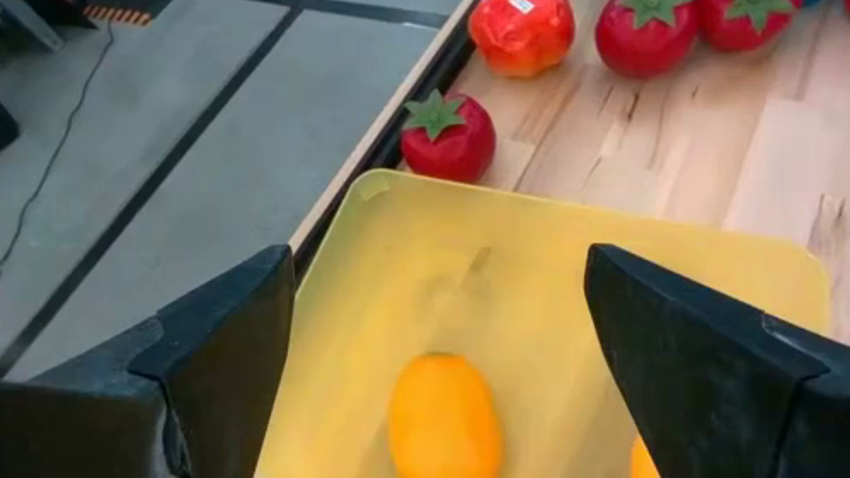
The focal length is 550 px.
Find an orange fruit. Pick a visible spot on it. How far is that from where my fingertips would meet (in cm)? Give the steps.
Where the fingertips would meet: pixel (440, 273), depth ~ 11.0 cm
Orange fruit: pixel (445, 410), depth ~ 27.4 cm
Ahead = object depth - fingertip depth = 27.4 - 11.0 = 16.4 cm
Right of the fingertips ~ 1.8 cm
Down from the fingertips ~ 9.8 cm
Straight-line distance = sqrt(ahead**2 + right**2 + down**2) = sqrt(16.4**2 + 1.8**2 + 9.8**2) = 19.2 cm
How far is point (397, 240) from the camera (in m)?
0.392
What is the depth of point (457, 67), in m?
0.478
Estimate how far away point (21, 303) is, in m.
1.689
